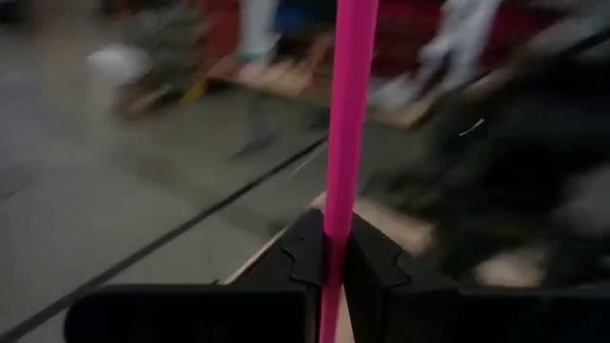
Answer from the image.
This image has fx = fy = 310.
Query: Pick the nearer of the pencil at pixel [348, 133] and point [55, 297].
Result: The pencil at pixel [348, 133] is nearer.
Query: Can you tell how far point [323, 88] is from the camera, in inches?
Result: Approximately 89.3 in.
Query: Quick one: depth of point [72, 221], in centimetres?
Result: Roughly 189.8 cm from the viewpoint.
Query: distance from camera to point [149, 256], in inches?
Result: Its depth is about 68.7 in.
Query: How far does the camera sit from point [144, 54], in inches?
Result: Depth: 145.9 in.
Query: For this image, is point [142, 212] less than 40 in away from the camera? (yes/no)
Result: no
